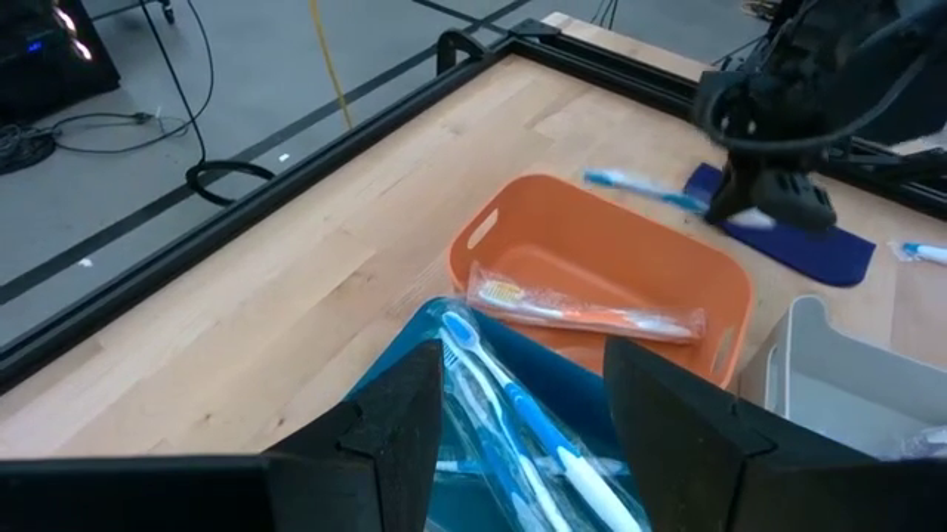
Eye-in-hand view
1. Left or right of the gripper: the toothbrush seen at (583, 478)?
right
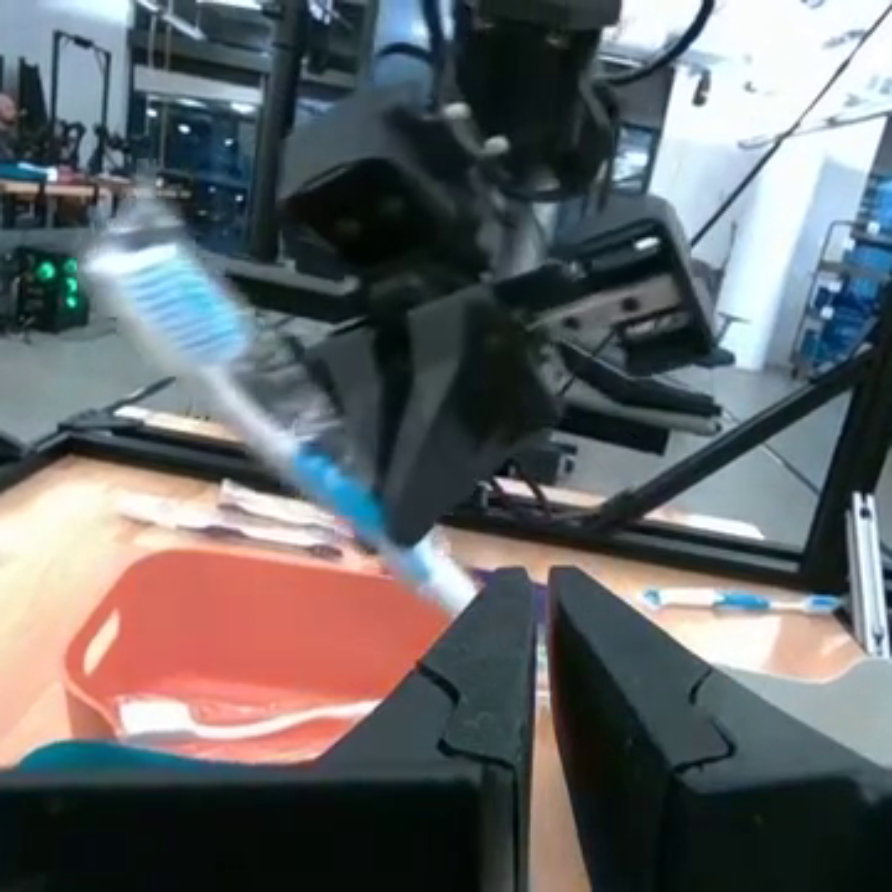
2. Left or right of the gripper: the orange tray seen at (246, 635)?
left
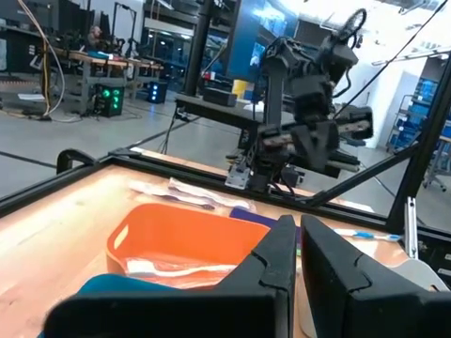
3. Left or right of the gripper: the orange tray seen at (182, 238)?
left
